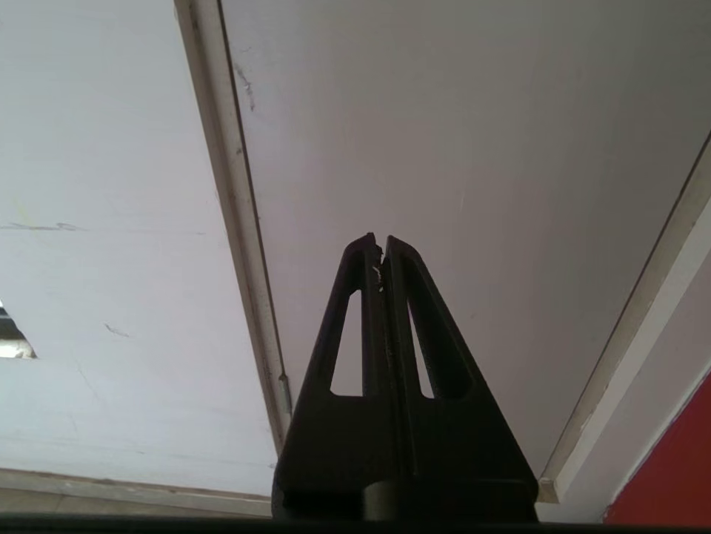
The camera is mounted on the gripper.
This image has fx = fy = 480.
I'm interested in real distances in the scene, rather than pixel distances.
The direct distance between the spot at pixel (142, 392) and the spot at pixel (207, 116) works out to 571mm.
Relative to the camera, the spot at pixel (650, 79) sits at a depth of 482mm.
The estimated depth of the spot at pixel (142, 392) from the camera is 868mm.
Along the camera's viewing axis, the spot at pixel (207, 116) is 522mm out.
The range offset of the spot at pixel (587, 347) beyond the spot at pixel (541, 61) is 250mm.
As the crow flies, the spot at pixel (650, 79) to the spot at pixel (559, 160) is 109mm.
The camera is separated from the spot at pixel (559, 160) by 544mm.
